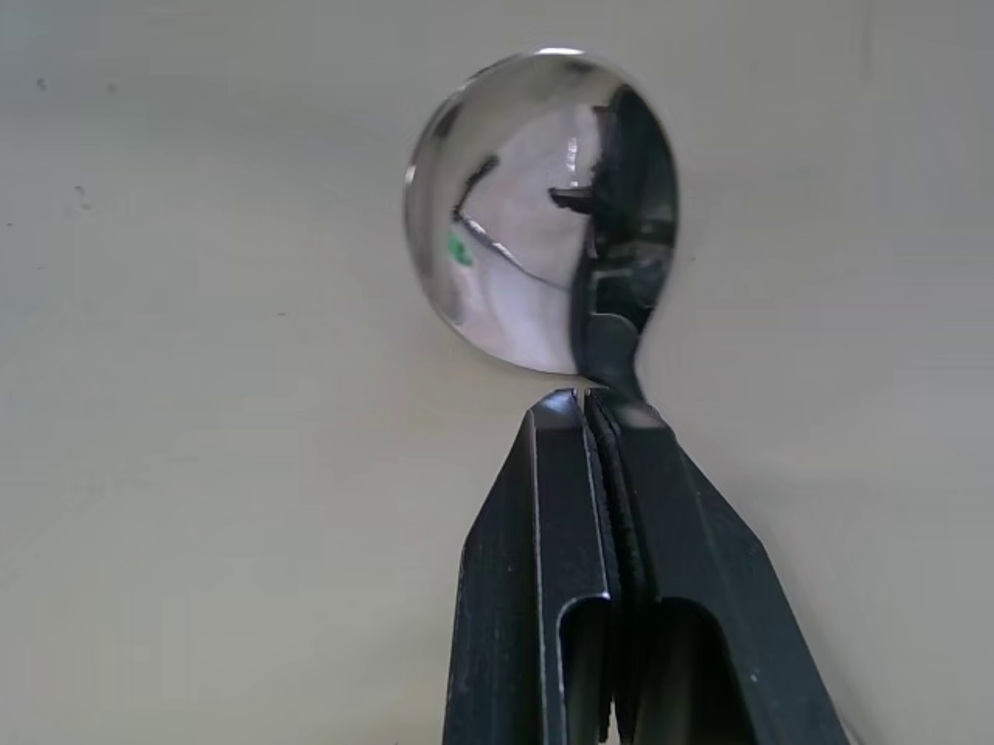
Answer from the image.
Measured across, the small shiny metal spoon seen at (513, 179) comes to 47mm.
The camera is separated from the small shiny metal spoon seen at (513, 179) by 95mm.
